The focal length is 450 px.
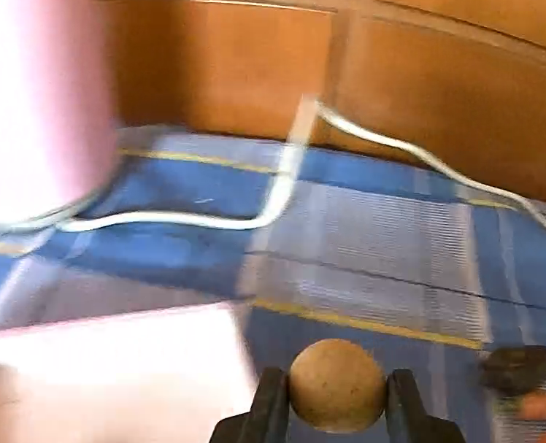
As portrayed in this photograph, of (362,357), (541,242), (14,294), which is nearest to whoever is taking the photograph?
(362,357)

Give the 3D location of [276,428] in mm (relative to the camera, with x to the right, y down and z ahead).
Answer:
(0, 46, 92)

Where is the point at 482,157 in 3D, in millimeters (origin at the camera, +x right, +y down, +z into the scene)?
(224, -74, 447)

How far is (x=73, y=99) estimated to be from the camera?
1.015ft

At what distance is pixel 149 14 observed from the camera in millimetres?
422

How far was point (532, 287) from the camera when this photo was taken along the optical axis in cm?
32.9

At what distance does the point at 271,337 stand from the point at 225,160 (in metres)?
0.204

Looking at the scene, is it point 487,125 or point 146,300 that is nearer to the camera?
point 146,300

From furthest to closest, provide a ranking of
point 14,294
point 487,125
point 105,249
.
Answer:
1. point 487,125
2. point 105,249
3. point 14,294

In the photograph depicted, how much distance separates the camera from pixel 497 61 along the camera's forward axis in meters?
0.385

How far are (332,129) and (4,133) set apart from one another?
318 millimetres

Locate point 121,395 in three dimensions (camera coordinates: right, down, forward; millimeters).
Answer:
(-88, 95, 228)

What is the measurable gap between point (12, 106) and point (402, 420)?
318 millimetres

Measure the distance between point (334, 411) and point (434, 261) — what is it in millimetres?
266

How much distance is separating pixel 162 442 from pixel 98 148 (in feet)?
0.787

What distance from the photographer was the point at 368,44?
0.407 metres

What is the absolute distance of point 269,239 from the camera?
0.348 metres

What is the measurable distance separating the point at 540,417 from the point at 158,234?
300 mm

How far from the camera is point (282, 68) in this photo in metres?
0.436

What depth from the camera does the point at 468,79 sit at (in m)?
0.403

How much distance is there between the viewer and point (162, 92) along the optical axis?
0.471 meters

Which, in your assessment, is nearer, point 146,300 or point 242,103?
point 146,300

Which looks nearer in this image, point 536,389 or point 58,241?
point 536,389
